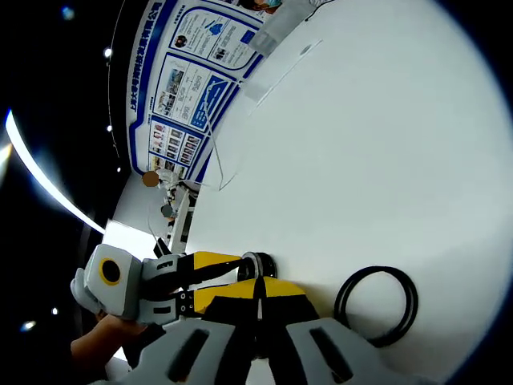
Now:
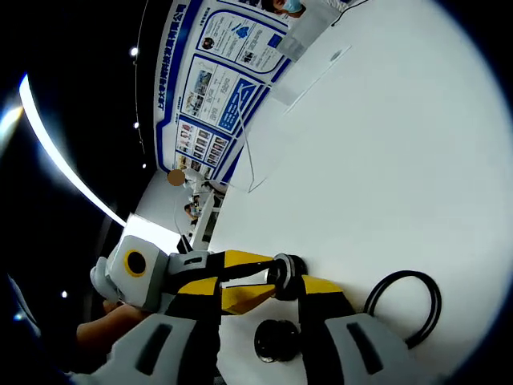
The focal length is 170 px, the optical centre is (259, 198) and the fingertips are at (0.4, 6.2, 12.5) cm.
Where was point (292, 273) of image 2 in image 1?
[259, 271]
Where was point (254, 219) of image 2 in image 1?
[225, 216]
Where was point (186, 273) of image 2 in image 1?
[159, 277]
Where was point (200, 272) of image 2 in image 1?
[172, 276]
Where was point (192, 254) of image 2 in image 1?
[164, 258]
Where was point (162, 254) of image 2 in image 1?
[135, 261]
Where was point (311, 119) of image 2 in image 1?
[278, 113]
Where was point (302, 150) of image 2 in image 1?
[269, 145]
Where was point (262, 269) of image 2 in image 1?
[232, 268]
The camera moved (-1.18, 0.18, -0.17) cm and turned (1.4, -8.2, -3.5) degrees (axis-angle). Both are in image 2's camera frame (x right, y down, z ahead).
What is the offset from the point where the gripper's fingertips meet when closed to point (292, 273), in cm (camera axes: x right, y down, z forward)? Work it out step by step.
Match in image 1: (259, 271)
Lens distortion: too large to triangulate
Depth ≈ 12.6 cm
Right of the camera ≈ 2.6 cm
Down from the camera ≈ 6.1 cm
Offset = (right, down, depth) - fingertips = (2.6, 6.1, 12.6) - (0.4, 6.2, 12.5) = (2.2, -0.1, 0.1) cm
Between the fingers? maybe
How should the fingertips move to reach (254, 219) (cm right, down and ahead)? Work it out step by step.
Match in image 1: (225, 216)
Lens distortion: small
Without the rotation = (225, 216) rotated by (-1.4, 8.2, 3.5) degrees = (249, 219)
Disparity in x = 249 - 254 = -5 px, too small to triangulate
Depth ≈ 30.8 cm
Right of the camera = (x - centre x) * depth / focal length = (254 - 259) * 30.8 / 170 = -0.9 cm
Down from the camera = (y - centre y) * depth / focal length = (219 - 198) * 30.8 / 170 = 3.8 cm
Offset = (right, down, depth) - fingertips = (-0.9, 3.8, 30.8) - (0.4, 6.2, 12.5) = (-1.3, -2.4, 18.3) cm
Between the fingers? no
